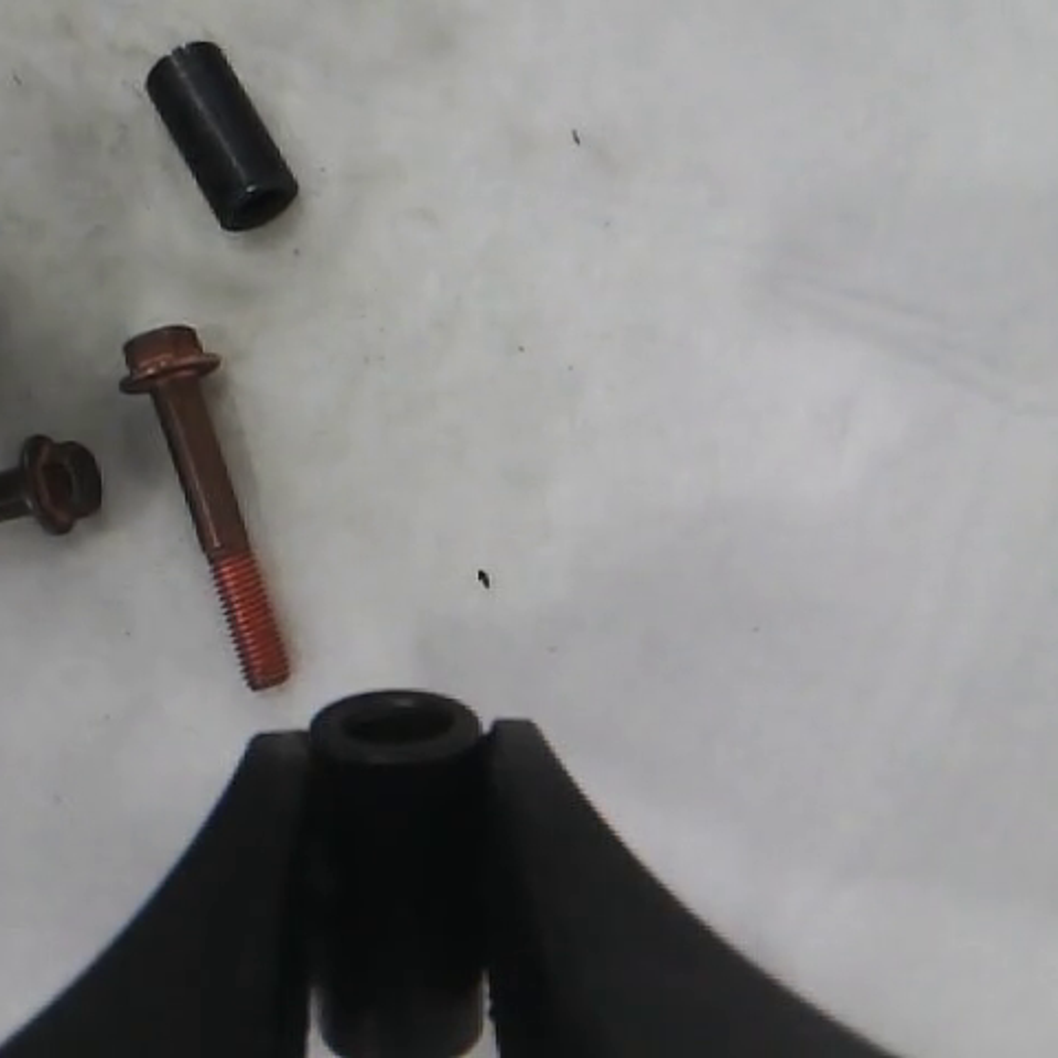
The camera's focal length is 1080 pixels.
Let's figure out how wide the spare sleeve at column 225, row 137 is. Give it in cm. I'd put it at 1.6 centimetres.
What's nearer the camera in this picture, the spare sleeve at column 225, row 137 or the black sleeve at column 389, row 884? The black sleeve is closer.
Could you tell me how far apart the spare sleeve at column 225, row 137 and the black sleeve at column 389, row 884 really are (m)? About 0.149 metres, straight-line.
